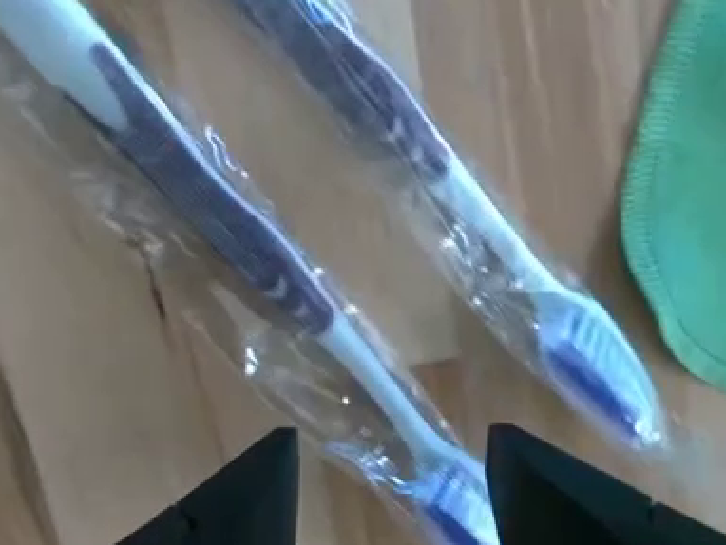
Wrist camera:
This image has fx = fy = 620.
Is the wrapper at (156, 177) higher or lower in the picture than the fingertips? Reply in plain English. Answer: The wrapper at (156, 177) is higher in the picture.
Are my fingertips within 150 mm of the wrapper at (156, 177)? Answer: Yes
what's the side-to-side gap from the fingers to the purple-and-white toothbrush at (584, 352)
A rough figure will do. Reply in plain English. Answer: That's 33 mm to the right.
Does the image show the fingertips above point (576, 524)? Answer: Yes.
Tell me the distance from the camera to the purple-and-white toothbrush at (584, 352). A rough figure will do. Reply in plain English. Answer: Its depth is about 112 mm.
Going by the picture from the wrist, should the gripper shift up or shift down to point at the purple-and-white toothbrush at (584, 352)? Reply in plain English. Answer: Shift up, then it points at the purple-and-white toothbrush at (584, 352).
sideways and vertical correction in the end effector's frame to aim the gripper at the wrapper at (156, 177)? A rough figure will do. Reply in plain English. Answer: Aligning the claw with the wrapper at (156, 177) in the gripper frame takes 43 mm to the left and 45 mm up.
